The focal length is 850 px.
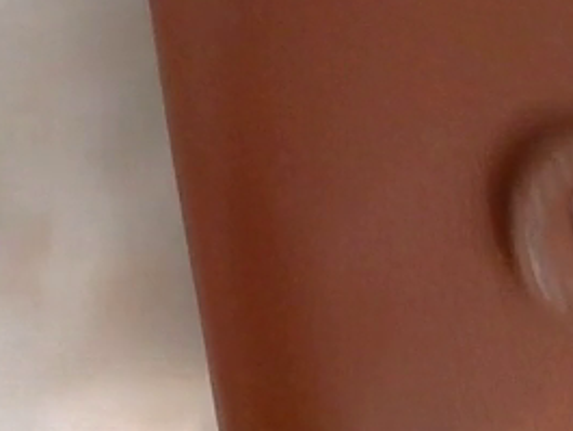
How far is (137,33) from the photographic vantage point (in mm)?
106

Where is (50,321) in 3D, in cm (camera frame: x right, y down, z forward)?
(-3.0, 1.4, 10.9)

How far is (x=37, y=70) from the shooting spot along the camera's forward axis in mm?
104

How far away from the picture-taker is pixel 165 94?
0.332ft

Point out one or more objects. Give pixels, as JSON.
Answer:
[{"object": "reddish-brown leather card holder", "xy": [448, 124]}]

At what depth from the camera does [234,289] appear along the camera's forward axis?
0.334ft

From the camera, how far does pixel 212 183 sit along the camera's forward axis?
0.326 ft

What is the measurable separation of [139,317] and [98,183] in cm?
1.8

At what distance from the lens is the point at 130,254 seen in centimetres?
11.0

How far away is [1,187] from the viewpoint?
0.345 feet

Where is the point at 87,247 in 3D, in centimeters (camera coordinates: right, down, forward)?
(-2.5, 0.4, 10.8)

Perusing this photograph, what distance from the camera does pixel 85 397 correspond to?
0.365 feet
